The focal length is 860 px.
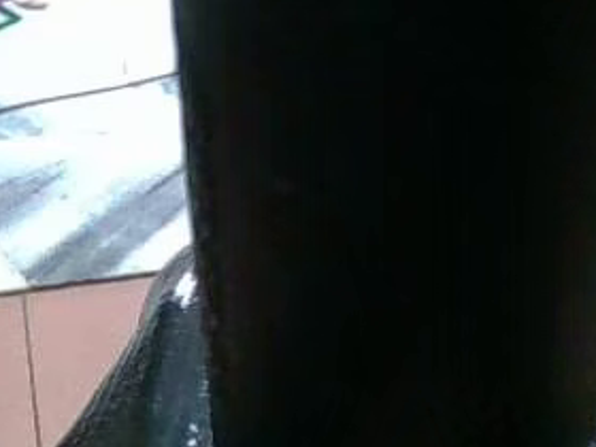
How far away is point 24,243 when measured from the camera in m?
1.152

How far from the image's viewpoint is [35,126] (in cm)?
133.0

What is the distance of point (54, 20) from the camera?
1552 mm

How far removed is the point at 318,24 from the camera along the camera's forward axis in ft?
0.173

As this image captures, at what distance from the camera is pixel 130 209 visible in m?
1.221

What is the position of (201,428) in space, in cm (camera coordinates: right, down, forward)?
(-0.7, 1.5, 6.3)

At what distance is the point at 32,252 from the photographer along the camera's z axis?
114.5 cm

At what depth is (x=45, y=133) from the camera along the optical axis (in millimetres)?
1324

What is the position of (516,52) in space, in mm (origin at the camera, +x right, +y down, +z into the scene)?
(13, -10, 52)

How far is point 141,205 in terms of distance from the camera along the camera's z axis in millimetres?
1230

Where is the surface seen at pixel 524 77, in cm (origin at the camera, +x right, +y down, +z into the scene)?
(1.4, -0.9, 5.3)

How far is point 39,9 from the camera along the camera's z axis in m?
1.576
